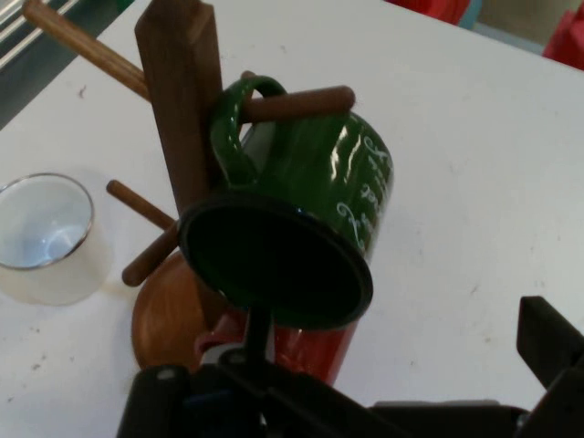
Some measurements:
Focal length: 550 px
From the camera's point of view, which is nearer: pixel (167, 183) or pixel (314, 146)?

Pixel (314, 146)

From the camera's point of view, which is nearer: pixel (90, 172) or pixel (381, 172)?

Pixel (381, 172)

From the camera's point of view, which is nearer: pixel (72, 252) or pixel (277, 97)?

Pixel (277, 97)

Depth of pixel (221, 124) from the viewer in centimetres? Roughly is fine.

About 22 cm

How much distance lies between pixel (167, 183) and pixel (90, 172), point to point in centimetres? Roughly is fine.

About 8 cm

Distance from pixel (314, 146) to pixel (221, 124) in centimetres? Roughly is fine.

About 4 cm

